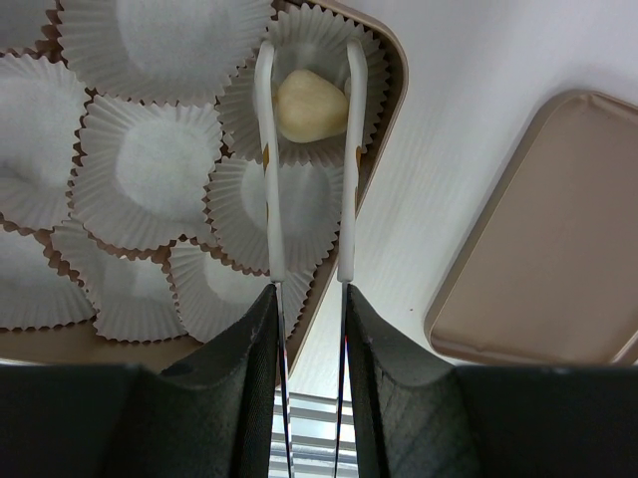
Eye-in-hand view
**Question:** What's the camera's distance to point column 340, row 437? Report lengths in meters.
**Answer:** 0.312 meters from the camera.

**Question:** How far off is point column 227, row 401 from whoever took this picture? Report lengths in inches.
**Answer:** Maybe 2.2 inches.

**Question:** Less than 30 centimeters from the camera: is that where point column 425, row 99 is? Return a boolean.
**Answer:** true

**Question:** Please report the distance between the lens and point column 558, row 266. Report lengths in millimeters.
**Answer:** About 266 millimeters from the camera.

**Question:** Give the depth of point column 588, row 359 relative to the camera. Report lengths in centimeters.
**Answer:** Around 31.5 centimeters.

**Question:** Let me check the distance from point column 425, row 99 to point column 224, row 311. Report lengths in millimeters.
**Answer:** They're about 162 millimeters apart.

